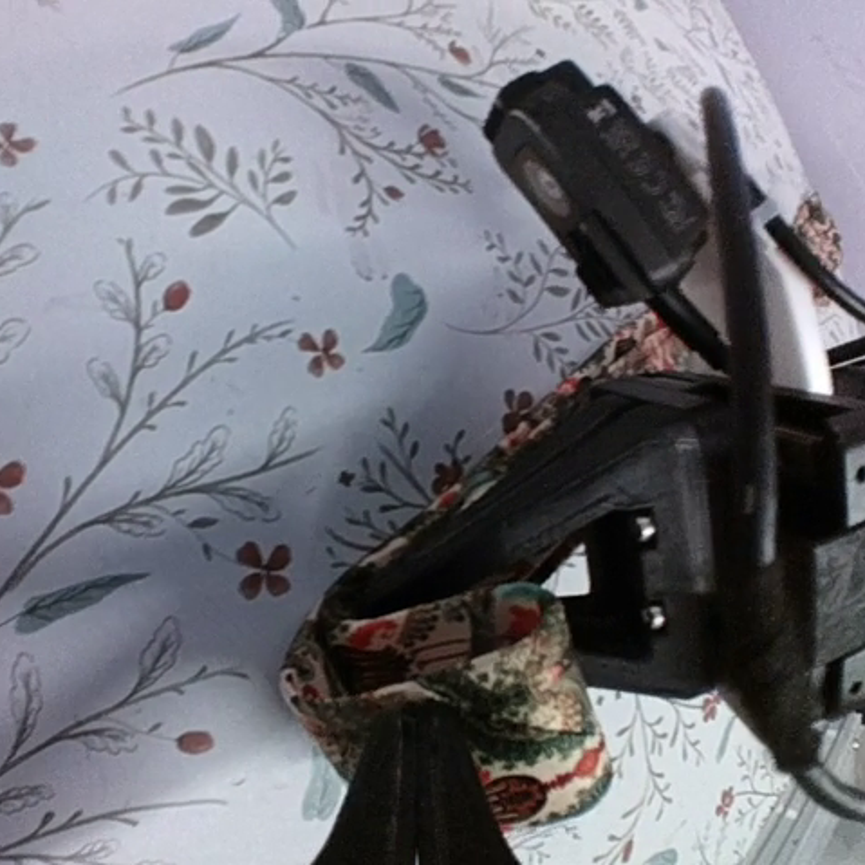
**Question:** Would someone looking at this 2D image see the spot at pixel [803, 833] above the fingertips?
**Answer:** No.

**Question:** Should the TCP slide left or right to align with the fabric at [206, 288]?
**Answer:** My answer: left.

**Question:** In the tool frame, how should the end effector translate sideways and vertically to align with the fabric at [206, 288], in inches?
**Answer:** Move the gripper 1.9 in to the left and 2.3 in up.

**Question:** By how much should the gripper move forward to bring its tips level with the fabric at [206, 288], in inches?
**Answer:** Estimated 2.9 in.

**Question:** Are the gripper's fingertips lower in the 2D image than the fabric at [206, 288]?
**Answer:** Yes.

